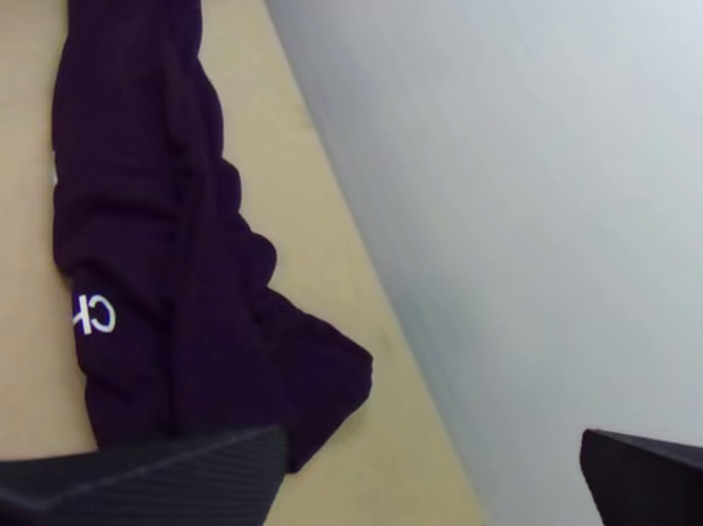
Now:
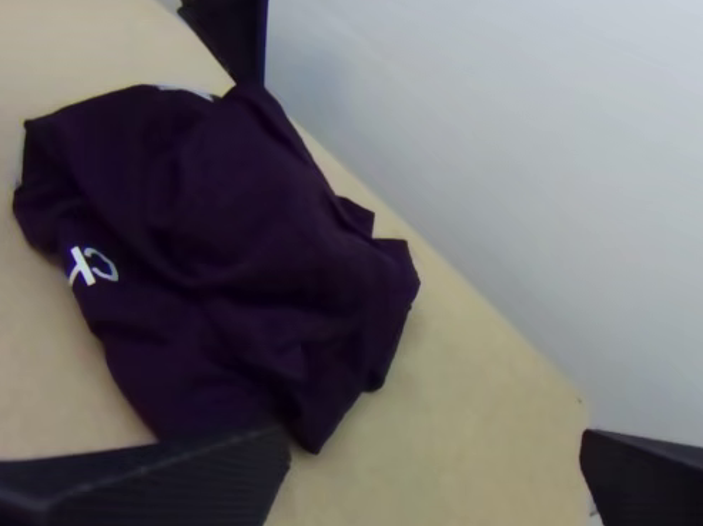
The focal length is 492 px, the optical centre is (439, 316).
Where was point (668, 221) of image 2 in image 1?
[636, 406]
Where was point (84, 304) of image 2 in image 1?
[79, 344]
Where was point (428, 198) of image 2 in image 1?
[434, 295]
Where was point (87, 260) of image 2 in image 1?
[90, 310]
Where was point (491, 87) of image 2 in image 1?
[528, 222]
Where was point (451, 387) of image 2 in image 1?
[360, 486]
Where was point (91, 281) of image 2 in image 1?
[89, 331]
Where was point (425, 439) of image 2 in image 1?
[314, 524]
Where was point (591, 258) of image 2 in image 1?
[554, 408]
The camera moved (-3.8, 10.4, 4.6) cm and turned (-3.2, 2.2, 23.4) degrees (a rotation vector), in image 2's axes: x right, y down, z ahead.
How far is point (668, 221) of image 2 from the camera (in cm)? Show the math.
Same point in image 1: (636, 406)
Lens distortion: too large to triangulate
Depth ≈ 60.1 cm
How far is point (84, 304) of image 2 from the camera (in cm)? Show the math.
Same point in image 1: (79, 344)
Lens distortion: too large to triangulate
Depth ≈ 20.2 cm
